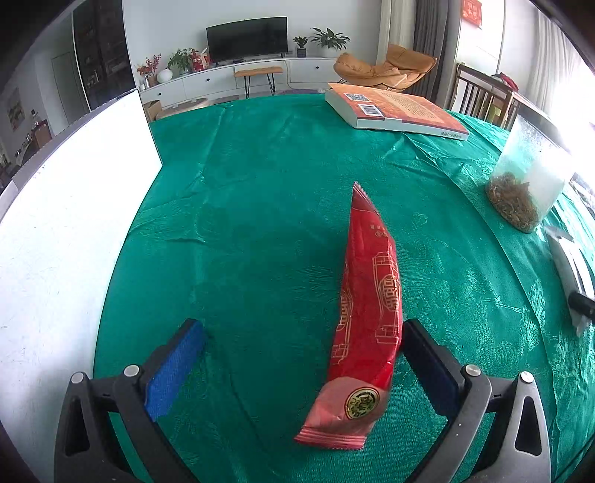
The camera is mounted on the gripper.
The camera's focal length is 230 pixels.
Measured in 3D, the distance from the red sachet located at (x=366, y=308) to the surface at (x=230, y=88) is 2.796 meters.
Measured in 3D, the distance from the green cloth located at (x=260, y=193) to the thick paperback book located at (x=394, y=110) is 0.242 meters.
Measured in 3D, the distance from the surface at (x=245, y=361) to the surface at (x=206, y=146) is 0.245 meters.
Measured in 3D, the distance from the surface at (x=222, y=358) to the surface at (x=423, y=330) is 0.101 meters.
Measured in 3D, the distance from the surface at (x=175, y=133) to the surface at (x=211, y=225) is 0.237 meters.
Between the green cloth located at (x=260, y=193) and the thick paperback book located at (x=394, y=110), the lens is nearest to the green cloth.
